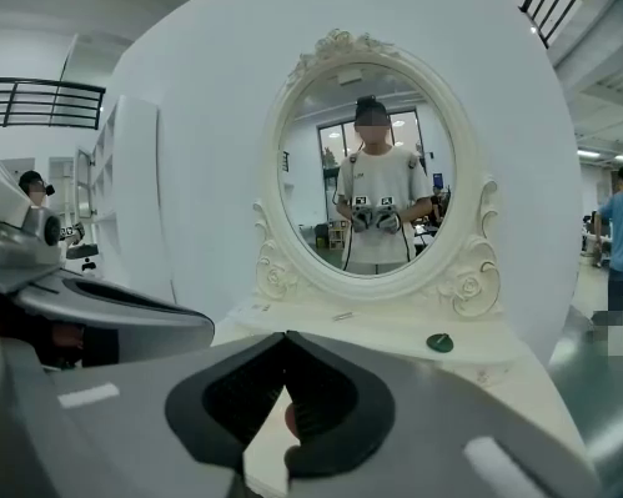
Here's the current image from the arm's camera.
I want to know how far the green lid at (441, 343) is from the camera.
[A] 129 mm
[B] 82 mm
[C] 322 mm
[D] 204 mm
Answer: C
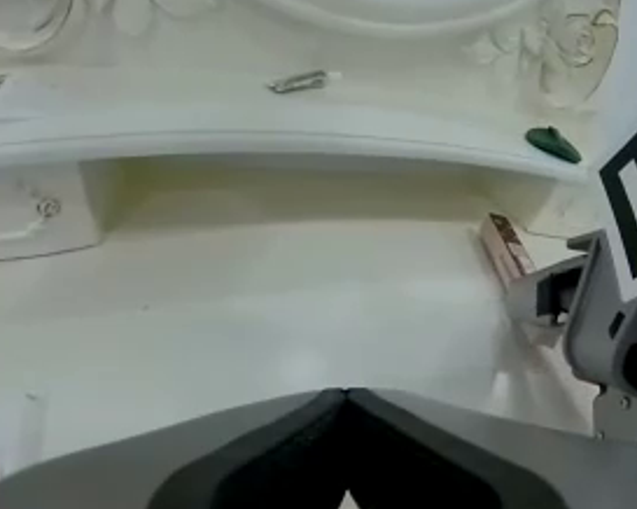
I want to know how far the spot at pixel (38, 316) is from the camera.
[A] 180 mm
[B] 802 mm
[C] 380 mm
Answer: A
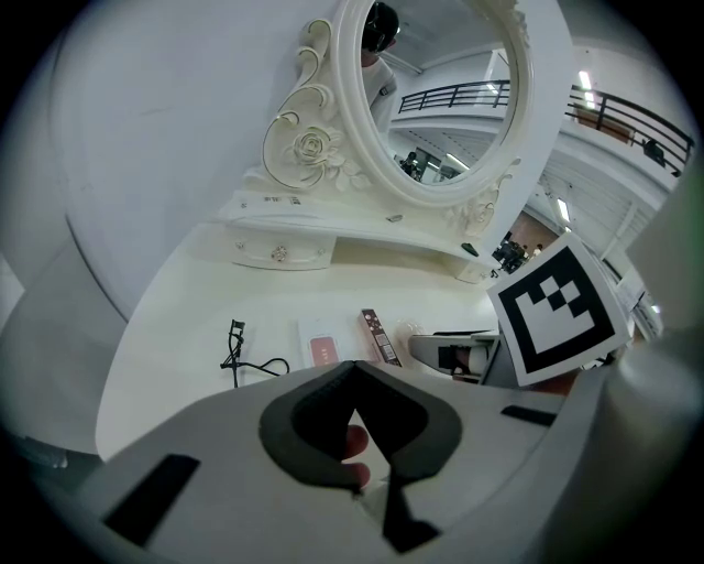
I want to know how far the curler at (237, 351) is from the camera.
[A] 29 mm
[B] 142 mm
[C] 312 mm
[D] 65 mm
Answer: B
